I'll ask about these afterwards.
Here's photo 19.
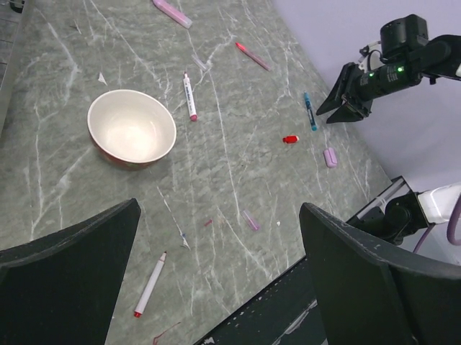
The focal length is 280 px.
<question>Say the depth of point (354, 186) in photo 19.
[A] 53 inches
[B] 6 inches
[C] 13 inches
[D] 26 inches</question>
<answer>[D]</answer>
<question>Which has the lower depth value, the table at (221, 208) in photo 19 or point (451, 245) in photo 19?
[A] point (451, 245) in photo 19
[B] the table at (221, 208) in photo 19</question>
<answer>[B]</answer>
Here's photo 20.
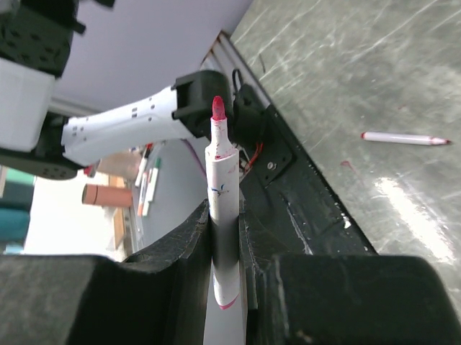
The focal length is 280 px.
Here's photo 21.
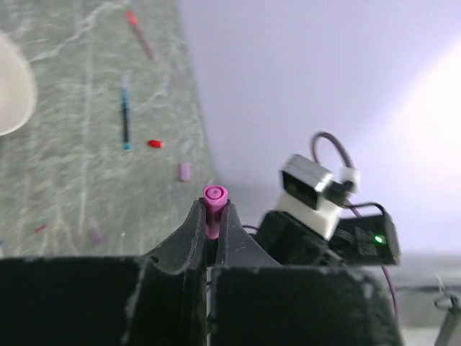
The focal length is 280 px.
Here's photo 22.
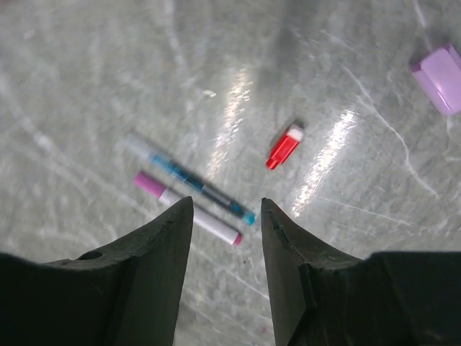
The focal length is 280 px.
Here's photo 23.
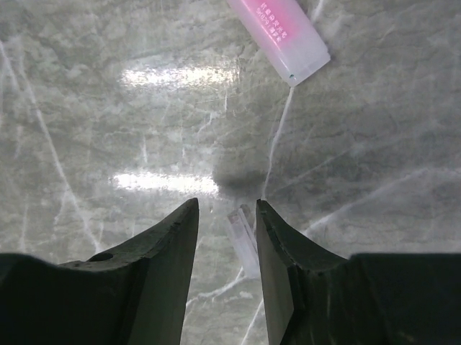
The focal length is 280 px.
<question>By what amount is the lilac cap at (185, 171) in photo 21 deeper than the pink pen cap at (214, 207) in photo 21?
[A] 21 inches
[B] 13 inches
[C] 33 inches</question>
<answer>[A]</answer>
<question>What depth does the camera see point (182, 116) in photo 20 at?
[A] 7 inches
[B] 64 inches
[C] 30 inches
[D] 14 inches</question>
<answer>[D]</answer>
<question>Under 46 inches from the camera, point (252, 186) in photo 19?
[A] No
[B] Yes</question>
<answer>[B]</answer>
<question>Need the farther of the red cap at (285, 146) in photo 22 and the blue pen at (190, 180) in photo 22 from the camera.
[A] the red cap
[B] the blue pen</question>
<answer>[B]</answer>
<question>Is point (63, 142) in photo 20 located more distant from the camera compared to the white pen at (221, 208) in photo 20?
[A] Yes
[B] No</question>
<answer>[A]</answer>
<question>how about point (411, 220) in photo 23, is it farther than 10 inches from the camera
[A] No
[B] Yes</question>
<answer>[A]</answer>
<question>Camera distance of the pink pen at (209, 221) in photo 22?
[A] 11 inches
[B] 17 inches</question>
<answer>[A]</answer>
